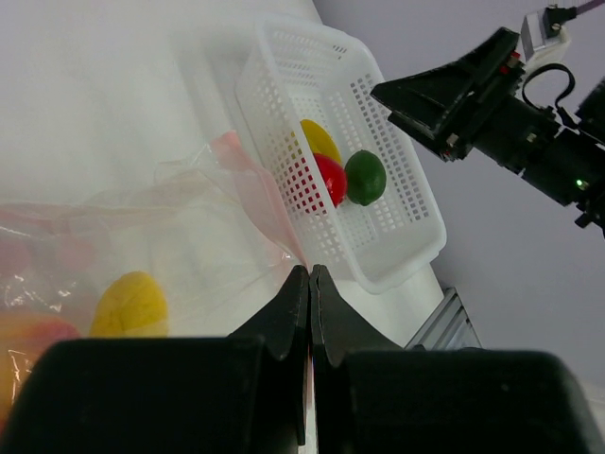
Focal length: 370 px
Measured from the camera, the closer of point [43, 275] and point [280, 276] is point [43, 275].
A string stretched from point [43, 275] to point [43, 87] would measure seven inches.
The distance from the camera to point [84, 284] is twelve inches.
As far as I can tell, point [43, 87] is thirteen inches from the camera.
The estimated depth of point [119, 67] from the camera is fifteen inches.
Of point [165, 63] and point [30, 93], the more distant from the viewpoint is point [165, 63].
A string stretched from point [280, 276] to point [165, 63] would measure eleven inches.
